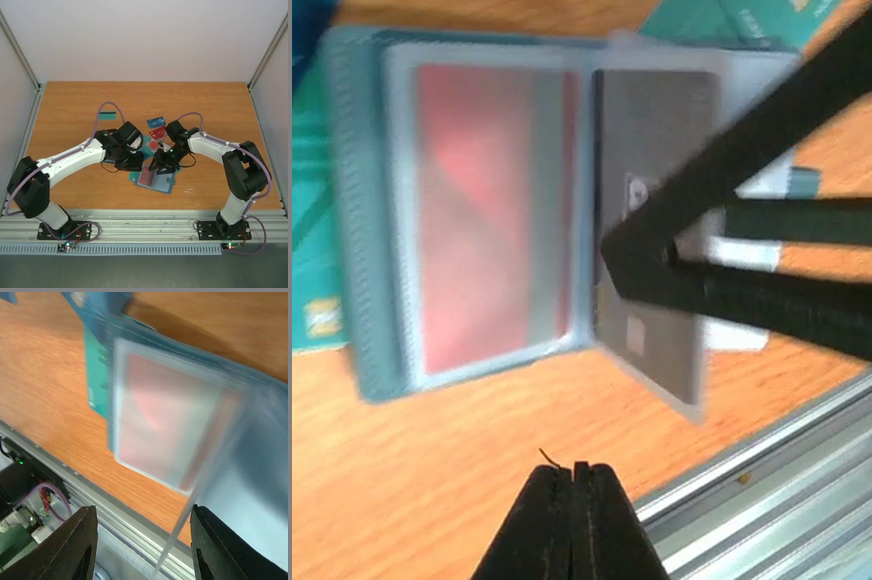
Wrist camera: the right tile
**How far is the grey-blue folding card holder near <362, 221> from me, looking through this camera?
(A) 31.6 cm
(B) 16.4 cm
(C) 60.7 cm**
B

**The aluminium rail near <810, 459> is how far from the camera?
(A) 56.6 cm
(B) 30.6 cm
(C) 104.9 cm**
B

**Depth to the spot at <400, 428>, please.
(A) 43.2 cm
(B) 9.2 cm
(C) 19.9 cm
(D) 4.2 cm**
C

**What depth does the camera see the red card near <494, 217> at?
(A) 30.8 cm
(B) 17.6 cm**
B

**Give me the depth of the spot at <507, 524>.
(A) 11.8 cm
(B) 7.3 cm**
B

